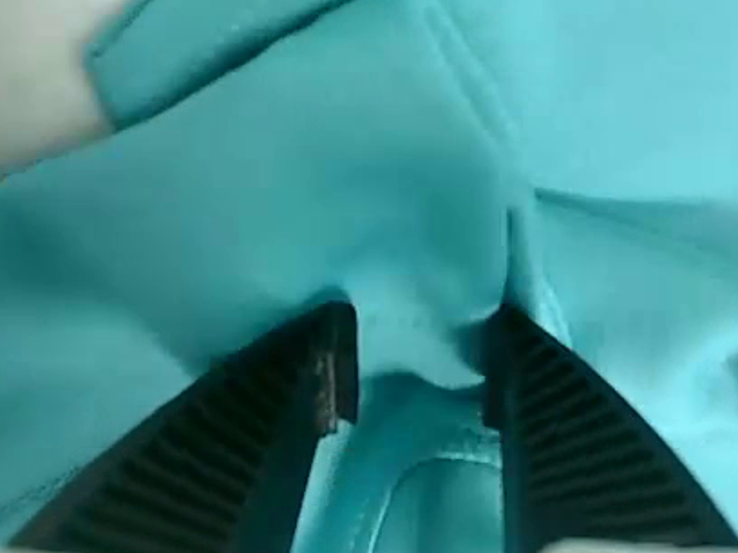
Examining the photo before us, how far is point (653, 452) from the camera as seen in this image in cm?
9.5

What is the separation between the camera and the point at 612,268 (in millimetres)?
126

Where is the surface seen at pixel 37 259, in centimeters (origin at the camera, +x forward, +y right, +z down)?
(12.8, -5.1, -0.3)

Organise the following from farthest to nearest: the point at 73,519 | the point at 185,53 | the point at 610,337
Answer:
the point at 610,337 > the point at 185,53 > the point at 73,519

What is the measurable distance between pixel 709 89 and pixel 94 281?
9.6cm

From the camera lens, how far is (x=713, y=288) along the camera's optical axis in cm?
12.4

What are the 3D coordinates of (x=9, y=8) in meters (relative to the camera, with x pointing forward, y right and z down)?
(0.108, -0.048, -0.036)

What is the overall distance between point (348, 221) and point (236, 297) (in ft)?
0.074

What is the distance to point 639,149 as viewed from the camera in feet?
0.376

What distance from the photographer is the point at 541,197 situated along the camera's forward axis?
12.2 cm

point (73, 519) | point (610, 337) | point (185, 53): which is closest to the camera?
point (73, 519)

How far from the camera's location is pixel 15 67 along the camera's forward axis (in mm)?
113

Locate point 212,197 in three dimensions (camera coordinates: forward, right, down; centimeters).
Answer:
(12.0, -2.3, -1.2)

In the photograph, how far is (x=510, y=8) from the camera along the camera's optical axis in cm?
10.4

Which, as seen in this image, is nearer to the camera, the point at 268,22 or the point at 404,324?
the point at 268,22

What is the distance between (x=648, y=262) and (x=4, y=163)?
0.323 feet

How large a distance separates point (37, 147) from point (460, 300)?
67 millimetres

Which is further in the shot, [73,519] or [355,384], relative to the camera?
[355,384]

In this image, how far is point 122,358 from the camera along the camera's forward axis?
14.0cm

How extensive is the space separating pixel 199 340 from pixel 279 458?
0.120 feet

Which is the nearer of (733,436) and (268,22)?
(268,22)

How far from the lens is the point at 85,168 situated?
119mm

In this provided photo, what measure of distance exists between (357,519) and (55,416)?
5.6 centimetres
